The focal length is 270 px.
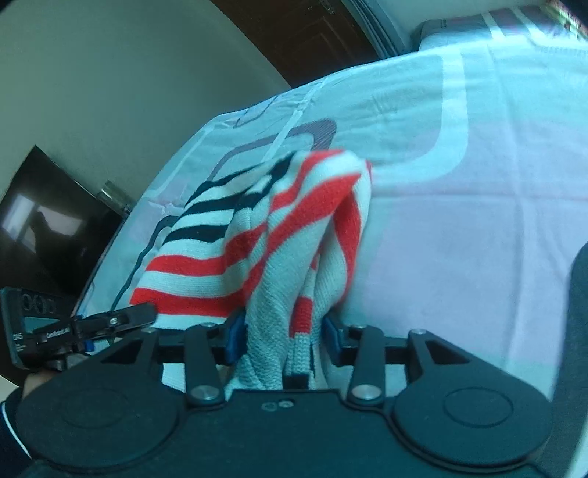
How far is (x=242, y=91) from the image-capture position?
1844mm

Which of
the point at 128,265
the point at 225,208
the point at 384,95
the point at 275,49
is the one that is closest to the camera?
the point at 225,208

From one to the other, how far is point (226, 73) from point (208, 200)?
6.586ft

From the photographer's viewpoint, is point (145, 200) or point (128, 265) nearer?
point (128, 265)

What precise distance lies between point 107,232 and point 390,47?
6.180ft

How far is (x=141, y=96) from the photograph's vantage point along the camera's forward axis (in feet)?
4.629

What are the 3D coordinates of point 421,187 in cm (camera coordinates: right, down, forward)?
(10.0, -4.9, 19.1)

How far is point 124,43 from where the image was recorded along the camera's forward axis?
120.7 cm

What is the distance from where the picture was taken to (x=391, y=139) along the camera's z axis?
241mm

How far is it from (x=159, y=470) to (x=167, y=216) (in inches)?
22.20

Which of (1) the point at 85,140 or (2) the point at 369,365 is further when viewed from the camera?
(1) the point at 85,140

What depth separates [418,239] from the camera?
17.2 cm

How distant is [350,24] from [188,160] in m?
1.520

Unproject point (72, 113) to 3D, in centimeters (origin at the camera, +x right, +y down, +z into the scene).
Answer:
(-134.5, -85.2, 113.0)

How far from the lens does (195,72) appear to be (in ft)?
5.228

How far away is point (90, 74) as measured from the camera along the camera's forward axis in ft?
3.704

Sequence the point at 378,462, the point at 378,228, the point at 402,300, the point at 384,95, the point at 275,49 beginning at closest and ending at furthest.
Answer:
the point at 378,462, the point at 402,300, the point at 378,228, the point at 384,95, the point at 275,49

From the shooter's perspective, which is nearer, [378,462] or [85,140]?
[378,462]

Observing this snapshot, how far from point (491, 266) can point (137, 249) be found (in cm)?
61.0

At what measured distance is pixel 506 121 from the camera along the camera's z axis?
0.525 ft

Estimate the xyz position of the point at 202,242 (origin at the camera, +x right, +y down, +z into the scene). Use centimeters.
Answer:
(-8.3, -0.9, 25.0)

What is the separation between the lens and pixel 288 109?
457 mm

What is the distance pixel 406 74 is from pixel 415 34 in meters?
1.453
